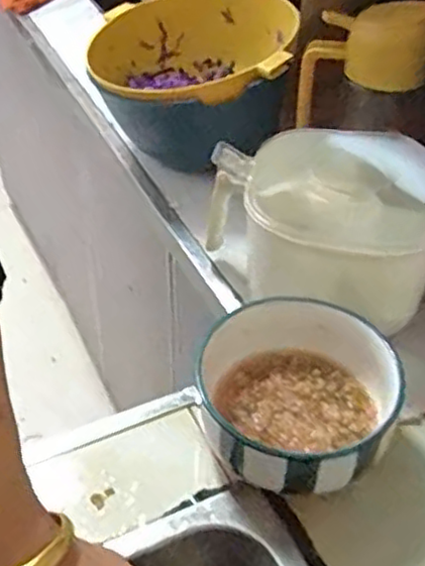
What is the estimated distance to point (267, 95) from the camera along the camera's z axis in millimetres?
591

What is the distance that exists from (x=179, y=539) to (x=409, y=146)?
316 millimetres

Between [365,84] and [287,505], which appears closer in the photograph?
[287,505]

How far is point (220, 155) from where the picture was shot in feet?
1.636

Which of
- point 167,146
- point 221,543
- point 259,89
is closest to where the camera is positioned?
point 221,543

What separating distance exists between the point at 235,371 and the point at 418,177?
186 millimetres

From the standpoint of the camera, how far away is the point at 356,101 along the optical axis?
550 millimetres

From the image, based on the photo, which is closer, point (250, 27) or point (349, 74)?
point (349, 74)

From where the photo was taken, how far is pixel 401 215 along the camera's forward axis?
475 mm

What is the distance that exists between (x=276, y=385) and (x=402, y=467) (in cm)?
9.0

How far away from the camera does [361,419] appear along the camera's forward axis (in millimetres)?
431

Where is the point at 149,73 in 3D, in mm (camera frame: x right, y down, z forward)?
(-65, -219, 717)

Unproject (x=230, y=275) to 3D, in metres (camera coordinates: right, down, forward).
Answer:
(0.015, -0.006, 0.557)

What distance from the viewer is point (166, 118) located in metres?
0.664

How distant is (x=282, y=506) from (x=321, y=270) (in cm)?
16.3

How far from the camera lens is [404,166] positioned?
19.46 inches

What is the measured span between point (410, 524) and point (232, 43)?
49.8 centimetres

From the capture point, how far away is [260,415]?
0.433 m

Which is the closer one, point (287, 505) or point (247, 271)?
point (287, 505)

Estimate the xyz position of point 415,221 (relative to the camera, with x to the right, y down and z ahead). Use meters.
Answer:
(0.137, -0.042, 0.469)

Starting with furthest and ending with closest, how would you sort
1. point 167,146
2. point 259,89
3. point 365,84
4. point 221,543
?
point 167,146 > point 259,89 > point 365,84 > point 221,543

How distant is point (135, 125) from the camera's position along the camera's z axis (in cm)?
67.3

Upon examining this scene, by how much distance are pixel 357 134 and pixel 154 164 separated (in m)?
0.227
